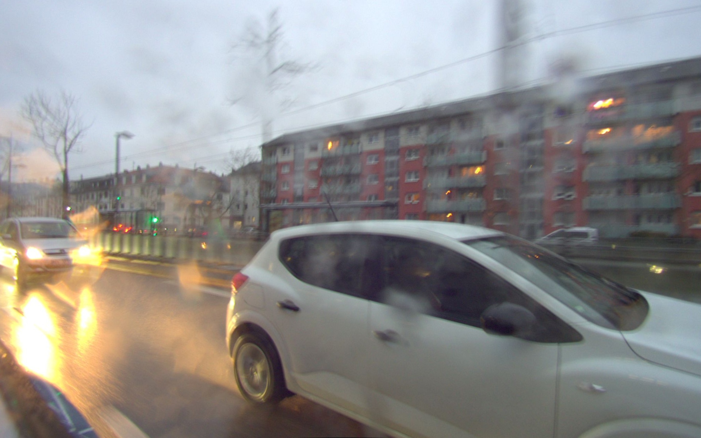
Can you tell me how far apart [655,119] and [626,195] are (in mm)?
7053

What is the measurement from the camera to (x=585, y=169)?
34388mm

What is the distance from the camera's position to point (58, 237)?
10466 millimetres

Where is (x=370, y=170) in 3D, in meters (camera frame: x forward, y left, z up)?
(48.19, -3.34, 6.04)

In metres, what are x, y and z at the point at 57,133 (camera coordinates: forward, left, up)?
(18.37, 14.48, 4.15)

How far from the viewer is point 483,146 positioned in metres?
40.0

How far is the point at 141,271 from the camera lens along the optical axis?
10.5m

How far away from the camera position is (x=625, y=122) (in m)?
33.0

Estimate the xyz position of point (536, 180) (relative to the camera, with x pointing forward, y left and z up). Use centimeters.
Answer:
(3707, -1953, 368)

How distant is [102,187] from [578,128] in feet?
169

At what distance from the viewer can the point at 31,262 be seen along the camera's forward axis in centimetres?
990

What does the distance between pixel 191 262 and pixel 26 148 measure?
23.7m

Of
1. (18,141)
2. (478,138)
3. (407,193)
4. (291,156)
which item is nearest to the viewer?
(18,141)

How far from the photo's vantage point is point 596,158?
115ft

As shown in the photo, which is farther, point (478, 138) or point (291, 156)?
point (291, 156)

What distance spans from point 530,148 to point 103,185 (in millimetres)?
49886

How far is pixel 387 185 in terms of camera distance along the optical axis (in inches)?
1842

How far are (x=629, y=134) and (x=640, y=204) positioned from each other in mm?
6137

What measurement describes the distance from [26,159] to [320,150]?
33811 mm

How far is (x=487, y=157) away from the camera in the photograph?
3967 centimetres

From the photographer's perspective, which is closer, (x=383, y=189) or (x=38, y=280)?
(x=38, y=280)

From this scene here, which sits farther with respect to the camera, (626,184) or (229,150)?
(626,184)

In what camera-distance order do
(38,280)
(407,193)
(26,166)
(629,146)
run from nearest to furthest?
(38,280), (26,166), (629,146), (407,193)
